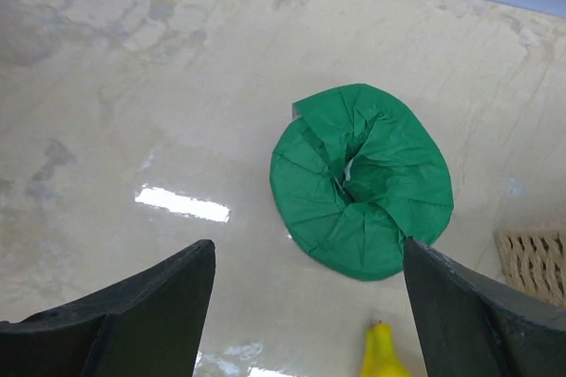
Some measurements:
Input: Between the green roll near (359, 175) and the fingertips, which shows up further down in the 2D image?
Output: The fingertips
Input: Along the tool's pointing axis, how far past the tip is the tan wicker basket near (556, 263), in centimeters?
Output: 5.0
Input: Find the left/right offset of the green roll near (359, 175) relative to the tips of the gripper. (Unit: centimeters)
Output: right by 3.1
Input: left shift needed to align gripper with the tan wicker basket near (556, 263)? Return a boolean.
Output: False
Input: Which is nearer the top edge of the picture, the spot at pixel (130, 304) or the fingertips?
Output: The fingertips
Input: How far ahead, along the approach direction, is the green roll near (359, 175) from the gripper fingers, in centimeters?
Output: 7.7
